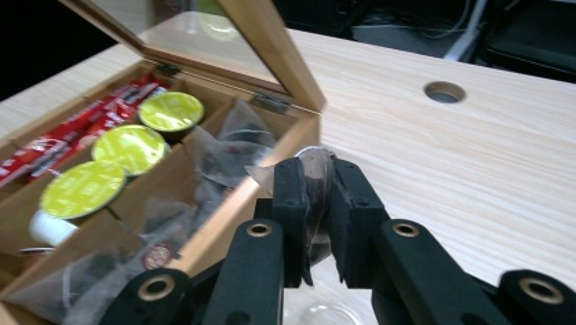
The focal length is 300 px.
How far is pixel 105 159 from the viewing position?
233 mm

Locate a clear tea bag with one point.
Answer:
(313, 178)

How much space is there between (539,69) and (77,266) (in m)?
1.08

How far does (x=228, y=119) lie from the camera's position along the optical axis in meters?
0.26

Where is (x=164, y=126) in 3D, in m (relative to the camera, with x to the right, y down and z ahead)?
(-0.105, -0.031, 0.254)

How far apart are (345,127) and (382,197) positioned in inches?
4.13

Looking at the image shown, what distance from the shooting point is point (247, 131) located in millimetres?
244

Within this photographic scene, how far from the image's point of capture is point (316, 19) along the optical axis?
171.2 centimetres

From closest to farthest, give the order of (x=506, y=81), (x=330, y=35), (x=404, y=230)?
(x=404, y=230), (x=506, y=81), (x=330, y=35)

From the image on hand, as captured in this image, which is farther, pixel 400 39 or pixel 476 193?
pixel 400 39

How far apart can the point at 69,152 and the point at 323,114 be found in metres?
0.26

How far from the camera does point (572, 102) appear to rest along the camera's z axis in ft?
1.15

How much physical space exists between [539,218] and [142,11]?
0.37m

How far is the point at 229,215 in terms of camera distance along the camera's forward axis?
18.5 centimetres

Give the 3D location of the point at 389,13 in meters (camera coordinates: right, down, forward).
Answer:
(0.710, -1.049, 2.090)

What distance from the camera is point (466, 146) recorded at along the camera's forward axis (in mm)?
313

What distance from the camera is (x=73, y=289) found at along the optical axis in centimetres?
17.2

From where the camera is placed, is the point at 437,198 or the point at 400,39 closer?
the point at 437,198
